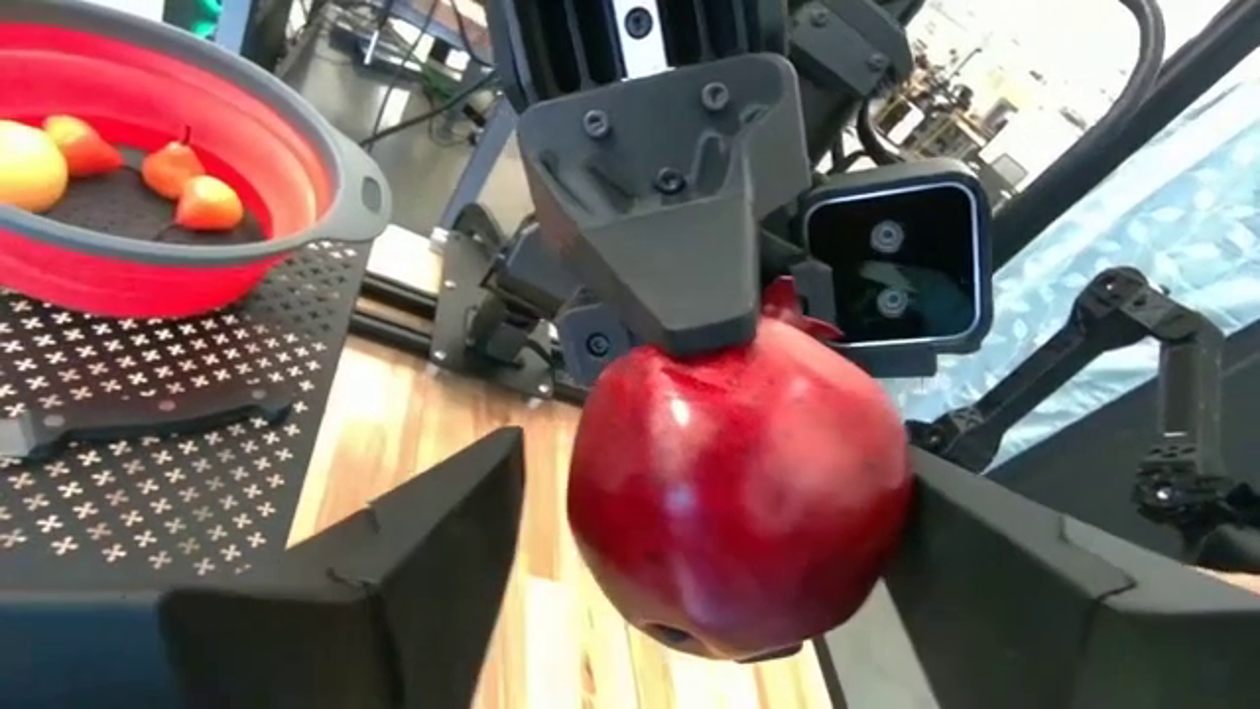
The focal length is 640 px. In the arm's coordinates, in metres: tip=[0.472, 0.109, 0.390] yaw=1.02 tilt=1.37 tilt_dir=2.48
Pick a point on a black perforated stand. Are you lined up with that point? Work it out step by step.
Black perforated stand: pixel (160, 453)
Where the gripper would land, going straight down: (693, 471)
Error right in the picture ≈ -0.144 m
Error up in the picture ≈ 0.139 m
Picture right, in the arm's axes = (cos(yaw), sin(yaw)) = (cos(1.02), sin(1.02)) = (0.523, 0.852)
Picture up, in the arm's axes = (-sin(yaw), cos(yaw)) = (-0.852, 0.523)
Move = error right * picture right + error up * picture up = -0.144 * (0.523, 0.852) + 0.139 * (-0.852, 0.523) = (-0.194, -0.050) m
Target = tip + move = (0.472, 0.109) + (-0.194, -0.050) = (0.278, 0.059) m
Length of the move = sqrt((-0.194)^2 + (-0.050)^2) = 0.200 m
Lined up (within 0.02 m)? 0.200 >= 0.02, so no
